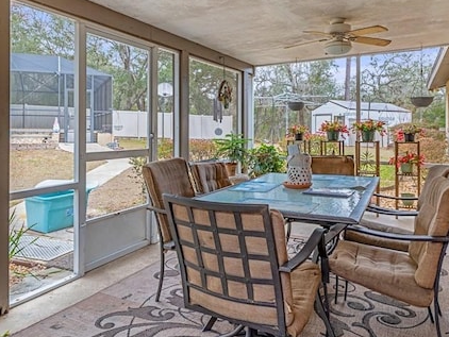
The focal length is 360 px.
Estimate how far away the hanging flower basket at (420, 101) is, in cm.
519.9
